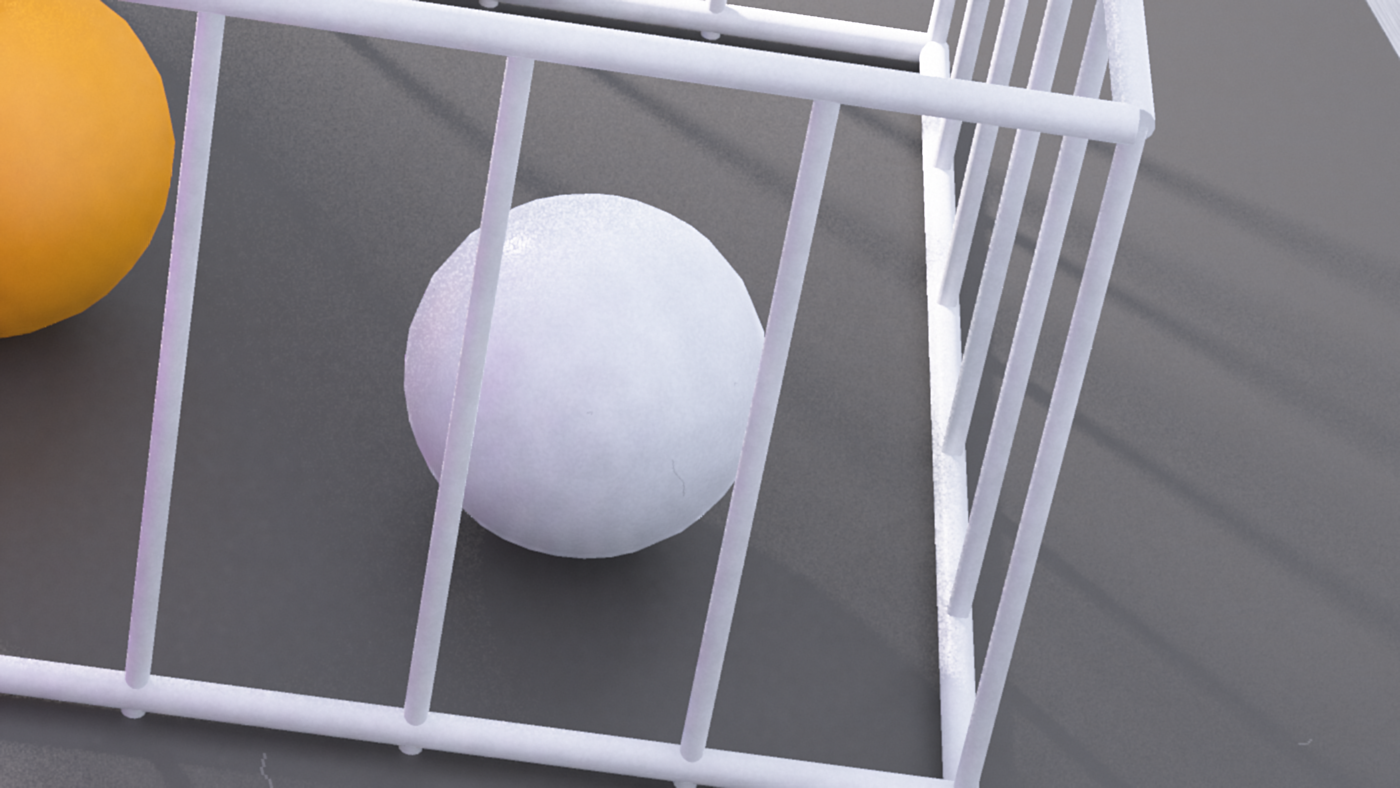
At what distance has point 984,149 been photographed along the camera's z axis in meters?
0.878

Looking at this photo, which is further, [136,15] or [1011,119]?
[136,15]

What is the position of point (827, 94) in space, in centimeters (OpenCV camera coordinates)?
(1.9, -4.5, 70.3)

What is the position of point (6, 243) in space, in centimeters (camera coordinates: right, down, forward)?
(-12.1, -2.6, 81.9)

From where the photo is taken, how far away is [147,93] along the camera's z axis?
83.7 cm

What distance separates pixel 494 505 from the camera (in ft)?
2.644

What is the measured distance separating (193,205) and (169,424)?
43 millimetres

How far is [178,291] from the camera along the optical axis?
729mm

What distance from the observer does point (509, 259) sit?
801 millimetres

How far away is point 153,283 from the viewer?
0.878m

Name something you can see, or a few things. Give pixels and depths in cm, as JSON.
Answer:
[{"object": "ball", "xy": [592, 376], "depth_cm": 79.1}]

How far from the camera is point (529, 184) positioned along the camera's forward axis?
0.923m

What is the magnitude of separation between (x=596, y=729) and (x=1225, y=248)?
0.209m

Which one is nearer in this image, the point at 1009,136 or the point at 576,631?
the point at 576,631

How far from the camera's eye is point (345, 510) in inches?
32.81

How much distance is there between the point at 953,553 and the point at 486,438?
0.094 meters

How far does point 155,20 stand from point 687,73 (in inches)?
10.65

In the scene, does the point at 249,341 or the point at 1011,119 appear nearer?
the point at 1011,119
